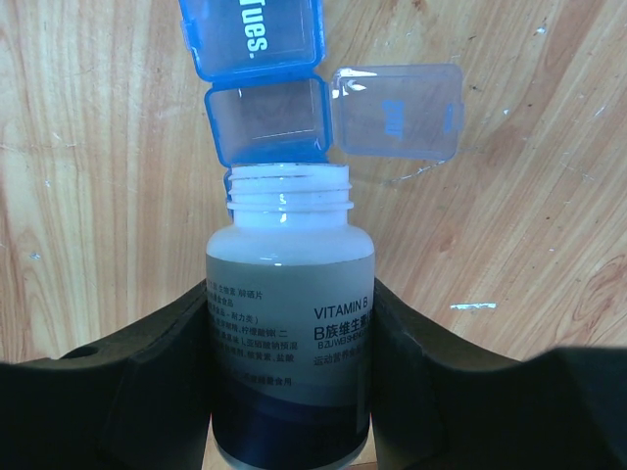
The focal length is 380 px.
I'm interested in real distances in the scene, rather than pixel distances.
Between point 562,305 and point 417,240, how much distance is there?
0.104 meters

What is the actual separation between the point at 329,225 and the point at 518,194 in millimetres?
115

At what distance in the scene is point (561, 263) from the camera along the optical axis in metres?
0.197

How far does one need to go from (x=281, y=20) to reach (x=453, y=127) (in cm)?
5.8

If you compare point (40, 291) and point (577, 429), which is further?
point (40, 291)

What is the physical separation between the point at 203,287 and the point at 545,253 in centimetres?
16.8

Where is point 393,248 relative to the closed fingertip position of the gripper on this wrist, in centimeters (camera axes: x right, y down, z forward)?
(4.6, -1.2, 3.3)

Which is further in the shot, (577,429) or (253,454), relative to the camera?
(253,454)

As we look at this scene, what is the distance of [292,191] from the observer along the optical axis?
0.323ft

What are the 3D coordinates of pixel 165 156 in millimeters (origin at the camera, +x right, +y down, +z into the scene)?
(-57, -30, 149)

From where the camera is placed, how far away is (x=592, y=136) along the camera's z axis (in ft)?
0.528

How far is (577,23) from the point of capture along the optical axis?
0.138 meters

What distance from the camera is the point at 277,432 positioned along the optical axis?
0.098m

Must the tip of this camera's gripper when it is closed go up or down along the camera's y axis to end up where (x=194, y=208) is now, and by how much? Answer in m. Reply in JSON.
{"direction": "up", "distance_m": 0.030}

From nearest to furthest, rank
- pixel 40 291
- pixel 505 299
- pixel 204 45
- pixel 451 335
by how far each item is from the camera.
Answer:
pixel 451 335 → pixel 204 45 → pixel 40 291 → pixel 505 299

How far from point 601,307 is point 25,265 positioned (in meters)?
0.299

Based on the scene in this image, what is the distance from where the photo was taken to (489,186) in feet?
0.555

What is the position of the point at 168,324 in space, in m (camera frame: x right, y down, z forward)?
(-0.035, 0.023, 0.095)

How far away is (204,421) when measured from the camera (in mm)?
113

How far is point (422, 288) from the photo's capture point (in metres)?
0.196

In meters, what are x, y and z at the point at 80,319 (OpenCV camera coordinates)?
(-0.114, 0.043, 0.188)

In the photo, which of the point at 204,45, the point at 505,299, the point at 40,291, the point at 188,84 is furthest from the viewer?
the point at 505,299

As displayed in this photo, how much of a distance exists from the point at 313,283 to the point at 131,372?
0.145 ft

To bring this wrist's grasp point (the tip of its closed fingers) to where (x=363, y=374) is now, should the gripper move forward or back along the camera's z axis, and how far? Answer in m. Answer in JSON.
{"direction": "back", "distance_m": 0.041}

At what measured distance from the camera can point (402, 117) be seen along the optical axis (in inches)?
4.55

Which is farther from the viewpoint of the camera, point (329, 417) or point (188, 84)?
point (188, 84)

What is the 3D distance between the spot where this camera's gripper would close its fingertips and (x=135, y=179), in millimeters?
76
